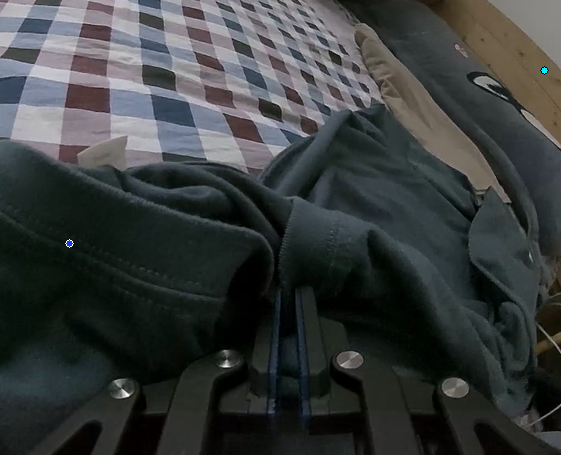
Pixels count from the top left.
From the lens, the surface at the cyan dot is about 28.8 inches away.
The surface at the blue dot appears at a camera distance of 3.1 inches.
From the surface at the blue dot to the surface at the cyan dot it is 47.4 inches.
